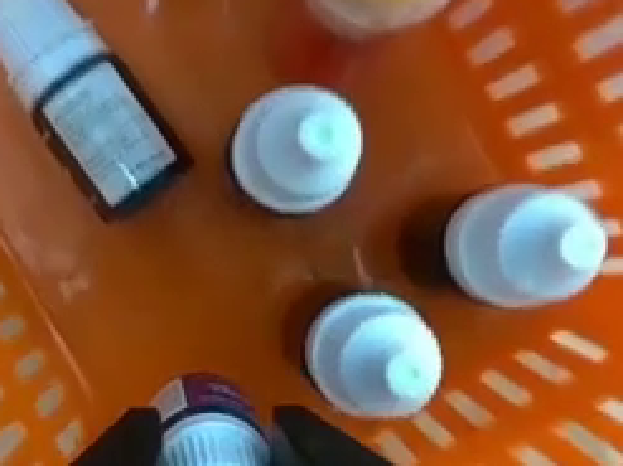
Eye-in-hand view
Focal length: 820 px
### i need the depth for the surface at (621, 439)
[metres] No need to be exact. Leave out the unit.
0.12

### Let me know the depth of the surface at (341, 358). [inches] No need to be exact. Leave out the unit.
5

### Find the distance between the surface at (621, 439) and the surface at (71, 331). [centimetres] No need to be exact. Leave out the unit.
9

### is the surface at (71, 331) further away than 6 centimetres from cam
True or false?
true

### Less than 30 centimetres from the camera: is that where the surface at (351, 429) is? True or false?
true

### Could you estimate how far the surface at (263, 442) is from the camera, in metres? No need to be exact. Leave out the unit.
0.11

